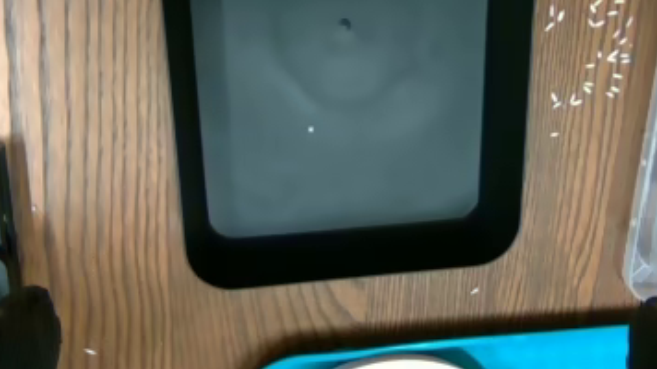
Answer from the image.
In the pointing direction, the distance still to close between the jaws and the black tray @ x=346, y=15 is 25.2 cm.
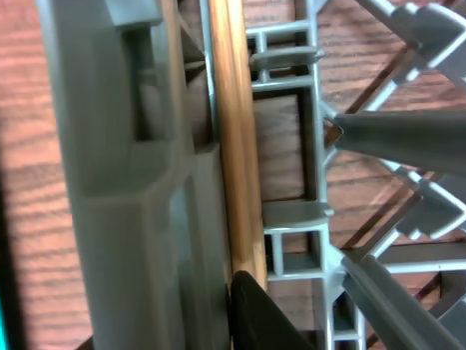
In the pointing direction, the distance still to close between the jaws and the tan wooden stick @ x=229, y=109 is 2.9 cm.
